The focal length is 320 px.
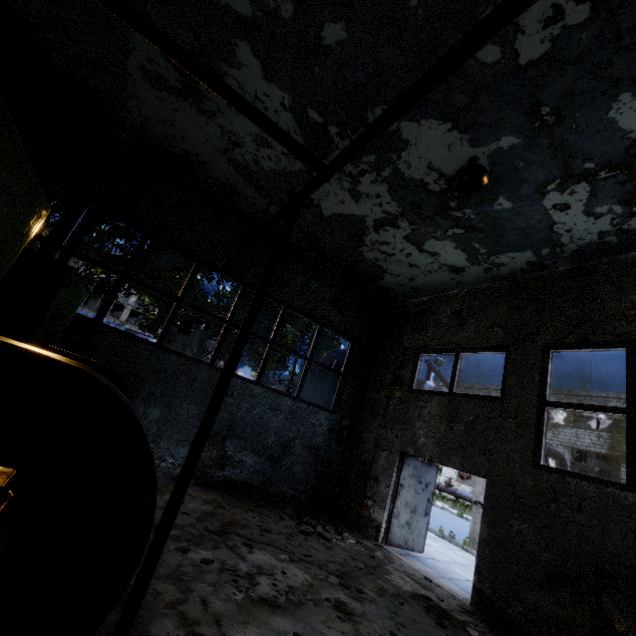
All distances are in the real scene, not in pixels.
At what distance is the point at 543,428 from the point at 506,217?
4135 millimetres

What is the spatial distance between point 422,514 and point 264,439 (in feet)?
15.0

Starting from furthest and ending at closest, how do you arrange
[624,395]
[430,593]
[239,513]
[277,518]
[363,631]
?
[624,395], [277,518], [239,513], [430,593], [363,631]

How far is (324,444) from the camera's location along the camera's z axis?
9.41 metres

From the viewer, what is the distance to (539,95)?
4.28 meters

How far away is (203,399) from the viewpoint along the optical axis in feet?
25.5

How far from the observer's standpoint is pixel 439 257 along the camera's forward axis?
814 centimetres

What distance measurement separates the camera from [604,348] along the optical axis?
589cm

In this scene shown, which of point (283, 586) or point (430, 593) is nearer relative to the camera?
point (283, 586)

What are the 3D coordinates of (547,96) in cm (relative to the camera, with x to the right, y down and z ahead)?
(303, -293, 426)

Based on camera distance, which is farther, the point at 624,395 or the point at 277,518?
the point at 624,395

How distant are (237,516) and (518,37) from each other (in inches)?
341

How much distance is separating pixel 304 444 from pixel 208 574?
5209 millimetres

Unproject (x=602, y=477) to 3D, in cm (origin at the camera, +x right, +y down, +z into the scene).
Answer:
(3140, 1754, 3549)

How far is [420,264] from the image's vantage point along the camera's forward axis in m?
8.68

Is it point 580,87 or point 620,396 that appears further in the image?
point 620,396

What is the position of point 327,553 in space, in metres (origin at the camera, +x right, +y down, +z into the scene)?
(0.18, 4.42, 6.03)

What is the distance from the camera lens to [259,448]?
8.36 meters

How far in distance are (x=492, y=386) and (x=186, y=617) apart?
3410cm

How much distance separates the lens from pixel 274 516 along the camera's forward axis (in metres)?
7.19

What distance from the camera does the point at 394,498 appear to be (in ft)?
27.0

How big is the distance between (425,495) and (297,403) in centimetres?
418

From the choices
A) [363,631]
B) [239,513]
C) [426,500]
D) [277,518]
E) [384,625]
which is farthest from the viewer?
[426,500]
